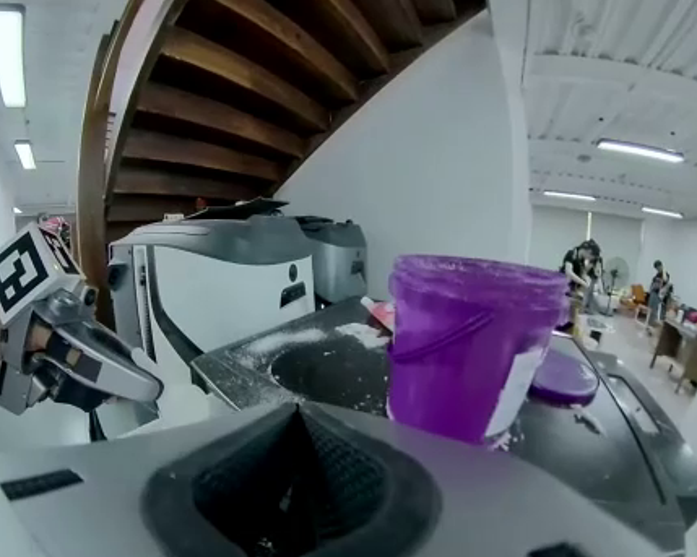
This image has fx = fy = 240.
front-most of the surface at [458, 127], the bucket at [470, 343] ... the bucket at [470, 343]
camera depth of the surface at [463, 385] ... 18.4 centimetres
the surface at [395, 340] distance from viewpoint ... 23.7 centimetres
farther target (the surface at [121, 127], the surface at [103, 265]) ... the surface at [103, 265]
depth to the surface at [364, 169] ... 157.6 centimetres
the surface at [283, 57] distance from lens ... 95.5 centimetres
